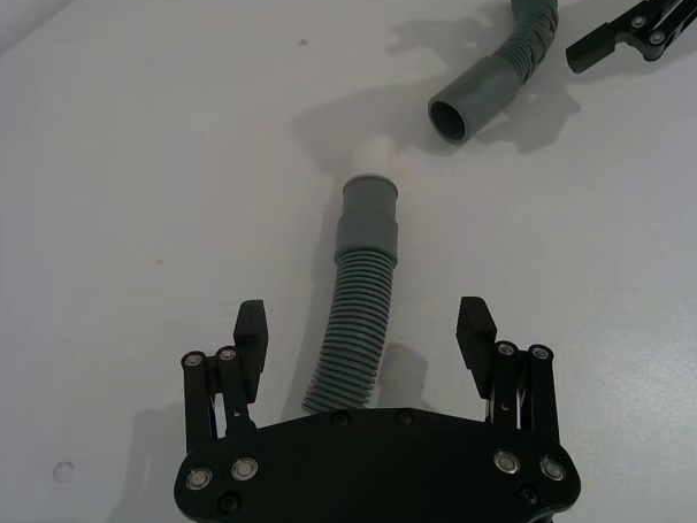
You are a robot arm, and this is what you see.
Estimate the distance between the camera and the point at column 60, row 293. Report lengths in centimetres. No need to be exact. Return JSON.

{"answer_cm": 18}

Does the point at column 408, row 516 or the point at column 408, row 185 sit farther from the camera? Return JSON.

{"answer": "point at column 408, row 185"}

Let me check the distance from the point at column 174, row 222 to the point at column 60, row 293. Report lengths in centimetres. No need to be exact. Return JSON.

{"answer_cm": 5}

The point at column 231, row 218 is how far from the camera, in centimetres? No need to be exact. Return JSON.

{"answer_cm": 20}

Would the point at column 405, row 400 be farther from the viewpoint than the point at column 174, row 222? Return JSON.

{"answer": false}

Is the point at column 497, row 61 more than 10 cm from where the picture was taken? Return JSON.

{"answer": true}

